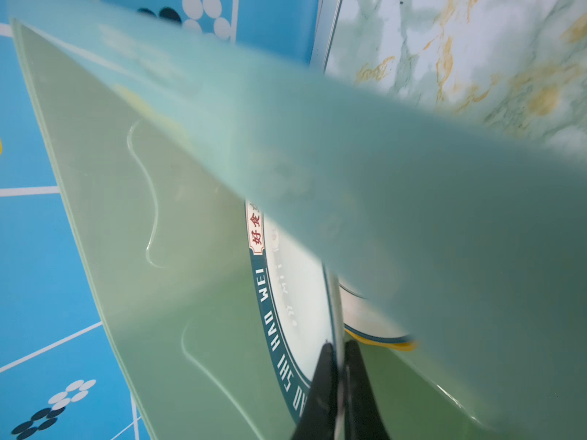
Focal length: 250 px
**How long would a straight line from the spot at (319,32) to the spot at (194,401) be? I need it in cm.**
About 33.1 cm

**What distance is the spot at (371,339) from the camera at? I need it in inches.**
About 9.2 in

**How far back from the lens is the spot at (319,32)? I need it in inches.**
About 9.3 in

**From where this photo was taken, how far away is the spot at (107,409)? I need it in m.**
About 0.398 m

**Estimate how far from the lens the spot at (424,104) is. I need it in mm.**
About 173 mm

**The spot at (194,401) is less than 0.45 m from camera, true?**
Yes

